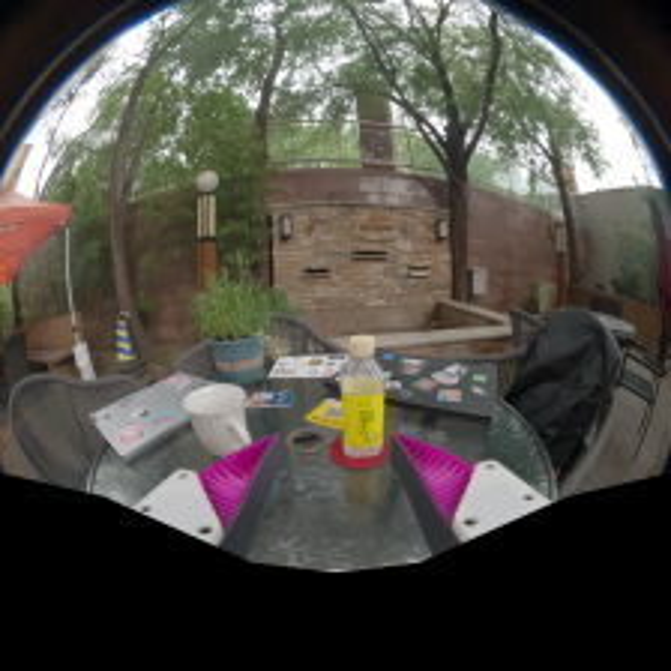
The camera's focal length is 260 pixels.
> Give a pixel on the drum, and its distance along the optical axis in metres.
Drum not visible.
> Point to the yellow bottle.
(363, 405)
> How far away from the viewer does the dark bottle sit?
No dark bottle in this image.
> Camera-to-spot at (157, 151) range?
2.03 m.
